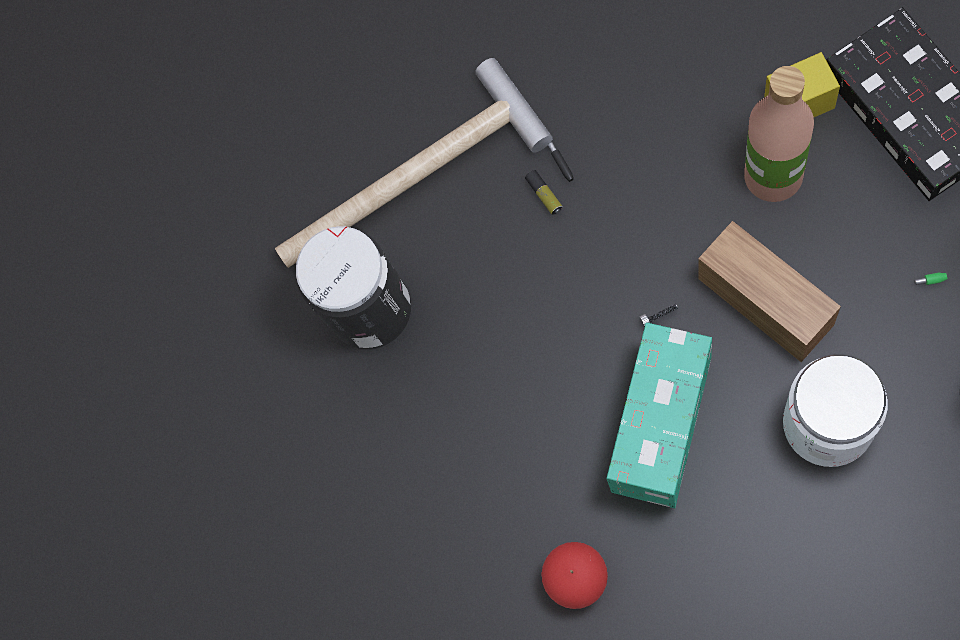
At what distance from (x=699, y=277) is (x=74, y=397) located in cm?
66.7

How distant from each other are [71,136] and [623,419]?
0.710 metres

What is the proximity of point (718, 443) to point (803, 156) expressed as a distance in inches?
11.48

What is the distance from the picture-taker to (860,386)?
4.392 ft

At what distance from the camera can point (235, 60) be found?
1.647m

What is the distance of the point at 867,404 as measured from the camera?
1.334 m

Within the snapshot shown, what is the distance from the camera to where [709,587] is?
1.428 metres

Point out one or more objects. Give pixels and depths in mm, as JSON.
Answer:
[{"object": "box", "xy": [660, 415], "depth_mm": 1387}, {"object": "jar", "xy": [834, 410], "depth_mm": 1336}]

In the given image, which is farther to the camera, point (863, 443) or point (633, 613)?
point (633, 613)

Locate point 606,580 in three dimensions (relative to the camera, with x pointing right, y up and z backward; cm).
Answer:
(12.0, -24.8, -141.0)

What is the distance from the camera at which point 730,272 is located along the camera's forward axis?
4.706 feet

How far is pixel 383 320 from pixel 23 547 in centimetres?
44.9

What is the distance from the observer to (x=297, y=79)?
1.631m

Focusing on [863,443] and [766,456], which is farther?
[766,456]

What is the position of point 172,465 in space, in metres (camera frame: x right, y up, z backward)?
(-0.318, -0.151, -1.534)

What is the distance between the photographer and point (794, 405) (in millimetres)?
1349

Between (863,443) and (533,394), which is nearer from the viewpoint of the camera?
(863,443)

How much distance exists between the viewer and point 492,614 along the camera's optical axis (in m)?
1.449
